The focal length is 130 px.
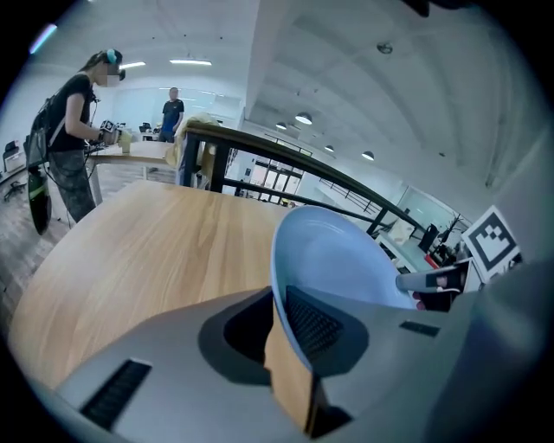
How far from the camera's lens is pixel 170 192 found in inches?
15.29

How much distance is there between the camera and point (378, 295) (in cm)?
14.6

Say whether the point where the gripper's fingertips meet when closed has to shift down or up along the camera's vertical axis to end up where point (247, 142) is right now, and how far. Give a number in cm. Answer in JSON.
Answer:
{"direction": "up", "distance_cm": 40.7}

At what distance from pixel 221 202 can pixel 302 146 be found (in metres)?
7.313

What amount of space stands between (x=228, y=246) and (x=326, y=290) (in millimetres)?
236

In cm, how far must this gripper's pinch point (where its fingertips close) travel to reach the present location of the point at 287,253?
4.1

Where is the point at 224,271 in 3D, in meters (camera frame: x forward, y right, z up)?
(0.238, -0.103, -0.096)

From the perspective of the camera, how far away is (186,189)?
0.447m

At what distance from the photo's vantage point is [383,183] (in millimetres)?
4435

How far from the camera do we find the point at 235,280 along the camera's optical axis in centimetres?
22.9

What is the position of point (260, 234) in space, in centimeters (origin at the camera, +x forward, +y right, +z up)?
(37.5, -5.0, -3.5)

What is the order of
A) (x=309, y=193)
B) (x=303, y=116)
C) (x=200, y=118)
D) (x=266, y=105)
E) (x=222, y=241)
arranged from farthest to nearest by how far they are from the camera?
1. (x=309, y=193)
2. (x=266, y=105)
3. (x=303, y=116)
4. (x=200, y=118)
5. (x=222, y=241)

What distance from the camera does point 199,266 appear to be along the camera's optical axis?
22.4cm

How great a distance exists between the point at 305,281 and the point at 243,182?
0.612m

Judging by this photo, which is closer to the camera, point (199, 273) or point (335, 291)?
point (335, 291)

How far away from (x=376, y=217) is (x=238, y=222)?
50.14 inches

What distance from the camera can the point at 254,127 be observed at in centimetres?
544.6

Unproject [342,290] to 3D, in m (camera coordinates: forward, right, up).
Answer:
(0.144, 0.082, -0.086)

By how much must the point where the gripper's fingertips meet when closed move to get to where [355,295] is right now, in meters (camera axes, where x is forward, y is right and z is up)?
(0.034, 0.095, -0.043)

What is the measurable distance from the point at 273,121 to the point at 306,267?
7129 mm

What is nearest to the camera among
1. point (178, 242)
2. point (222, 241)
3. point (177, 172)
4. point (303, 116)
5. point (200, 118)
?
point (178, 242)

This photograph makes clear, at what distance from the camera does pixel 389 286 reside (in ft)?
0.491

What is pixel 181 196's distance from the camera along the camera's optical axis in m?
0.390

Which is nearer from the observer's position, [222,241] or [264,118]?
[222,241]

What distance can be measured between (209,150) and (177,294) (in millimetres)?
616

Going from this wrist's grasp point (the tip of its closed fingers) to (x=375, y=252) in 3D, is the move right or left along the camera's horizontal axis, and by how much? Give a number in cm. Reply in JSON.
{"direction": "right", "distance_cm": 16.0}
